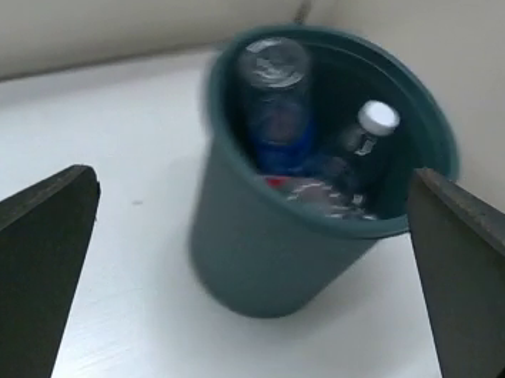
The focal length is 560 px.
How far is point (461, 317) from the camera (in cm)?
10.6
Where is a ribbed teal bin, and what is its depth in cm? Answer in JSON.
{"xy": [266, 253], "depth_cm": 47.3}
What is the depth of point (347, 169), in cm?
59.0
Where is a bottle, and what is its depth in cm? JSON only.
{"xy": [274, 64], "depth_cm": 50.6}
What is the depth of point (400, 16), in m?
0.837
